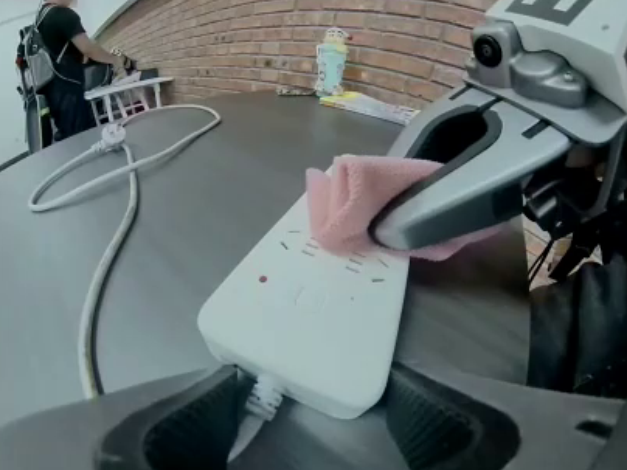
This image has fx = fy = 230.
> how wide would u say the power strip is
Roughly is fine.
Roughly 8 centimetres.
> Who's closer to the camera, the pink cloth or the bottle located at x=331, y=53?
The pink cloth.
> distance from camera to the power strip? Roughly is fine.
Roughly 10 centimetres.
